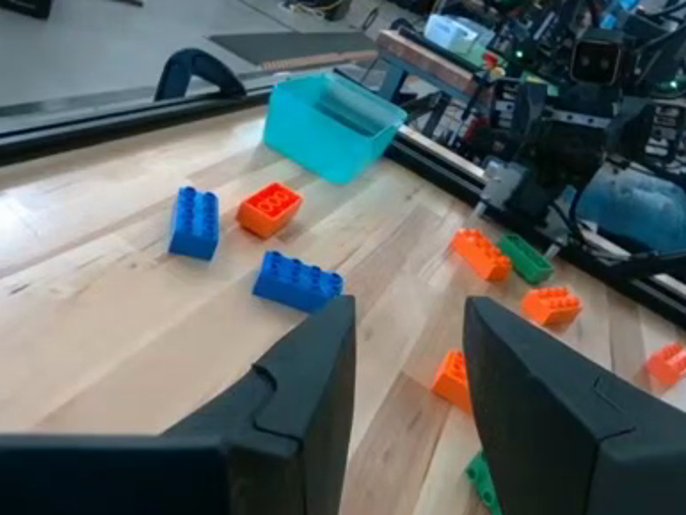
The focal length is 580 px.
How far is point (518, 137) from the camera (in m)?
0.625
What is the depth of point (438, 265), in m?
0.574
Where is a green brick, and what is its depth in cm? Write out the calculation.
Position in the image: (534, 267)
Endpoints: (502, 236), (544, 277)
Size in pixels = √((544 - 502)² + (277 - 236)²) = 59 px
True size ≈ 6.5 cm
Distance = focal length · true size / size in pixels = 580 · 6.5 / 59 = 63.9 cm
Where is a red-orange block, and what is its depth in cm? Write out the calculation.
Position in the image: (491, 263)
Endpoints: (457, 232), (505, 276)
Size in pixels = √((505 - 457)² + (276 - 232)²) = 65 px
True size ≈ 6.9 cm
Distance = focal length · true size / size in pixels = 580 · 6.9 / 65 = 61.6 cm
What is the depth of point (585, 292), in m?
0.680
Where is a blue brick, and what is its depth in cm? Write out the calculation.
Position in the image: (294, 283)
Endpoints: (292, 305), (306, 265)
Size in pixels = √((306 - 292)² + (305 - 265)²) = 42 px
True size ≈ 3.2 cm
Distance = focal length · true size / size in pixels = 580 · 3.2 / 42 = 44.2 cm
